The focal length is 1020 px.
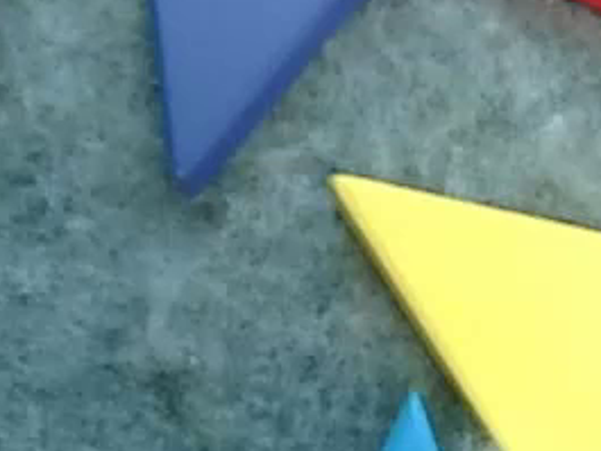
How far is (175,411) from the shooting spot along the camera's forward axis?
0.138 meters

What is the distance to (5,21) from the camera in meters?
0.153

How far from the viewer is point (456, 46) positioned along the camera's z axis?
14.6 cm

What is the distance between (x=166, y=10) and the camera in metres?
0.141

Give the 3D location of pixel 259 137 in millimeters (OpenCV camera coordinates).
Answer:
(-5, -12, 145)

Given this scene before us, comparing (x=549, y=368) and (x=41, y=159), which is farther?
(x=41, y=159)

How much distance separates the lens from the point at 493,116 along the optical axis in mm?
143

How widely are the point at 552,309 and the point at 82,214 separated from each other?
6.5 cm

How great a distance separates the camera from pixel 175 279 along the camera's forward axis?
5.59 inches

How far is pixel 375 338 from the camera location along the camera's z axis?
0.450ft

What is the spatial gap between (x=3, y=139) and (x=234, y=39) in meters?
0.036

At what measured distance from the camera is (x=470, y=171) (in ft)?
0.465

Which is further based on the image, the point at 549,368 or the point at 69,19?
the point at 69,19

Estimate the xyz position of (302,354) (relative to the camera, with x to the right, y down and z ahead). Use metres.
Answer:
(0.000, 0.017, 0.138)

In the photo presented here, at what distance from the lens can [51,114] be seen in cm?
14.9

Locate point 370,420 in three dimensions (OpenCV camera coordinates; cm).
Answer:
(0.9, 2.6, 13.5)

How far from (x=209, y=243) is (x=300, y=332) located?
0.057ft

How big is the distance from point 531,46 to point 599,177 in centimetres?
2.1

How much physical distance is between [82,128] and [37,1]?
20 millimetres

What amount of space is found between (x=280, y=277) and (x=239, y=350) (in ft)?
0.037
